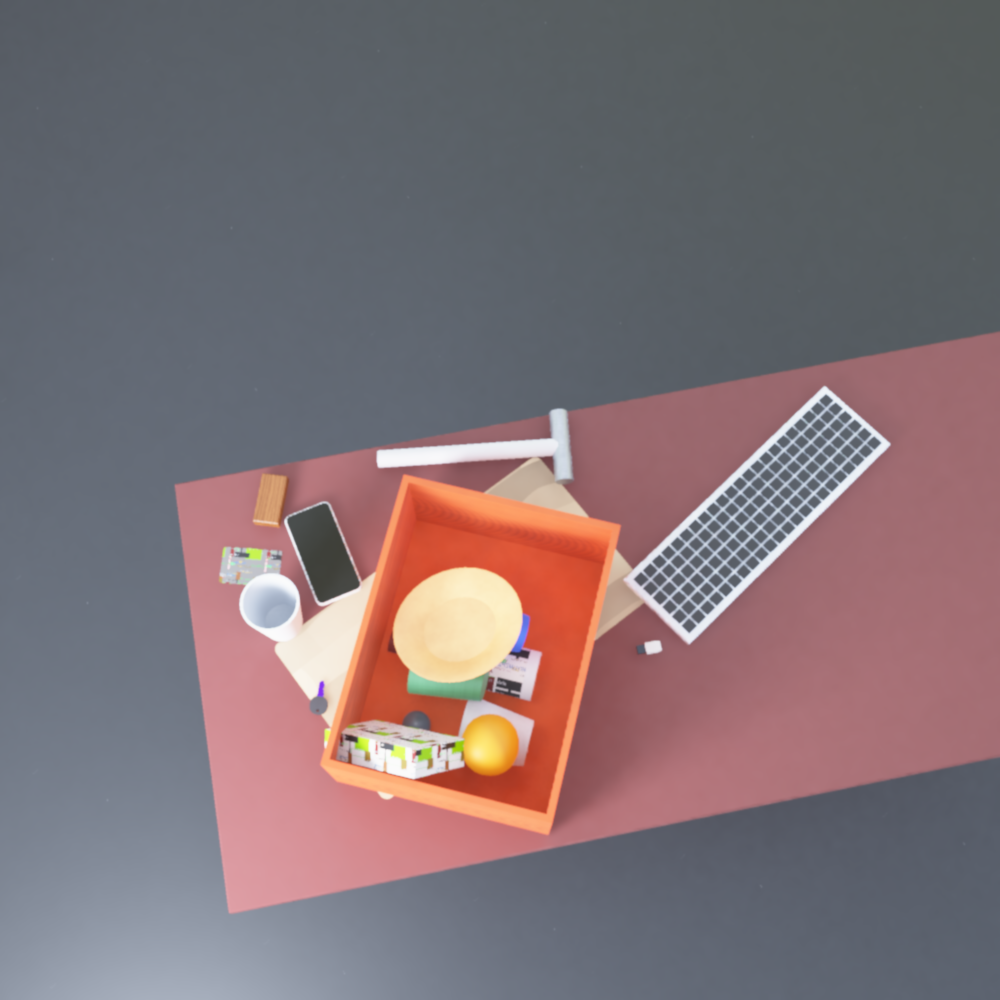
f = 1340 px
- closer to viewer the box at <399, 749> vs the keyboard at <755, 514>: box
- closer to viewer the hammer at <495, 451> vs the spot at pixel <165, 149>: hammer at <495, 451>
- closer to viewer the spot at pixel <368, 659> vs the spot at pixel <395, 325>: spot at pixel <368, 659>
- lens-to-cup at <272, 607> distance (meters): 1.92
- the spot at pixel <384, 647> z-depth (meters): 1.91
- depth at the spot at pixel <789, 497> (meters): 1.96
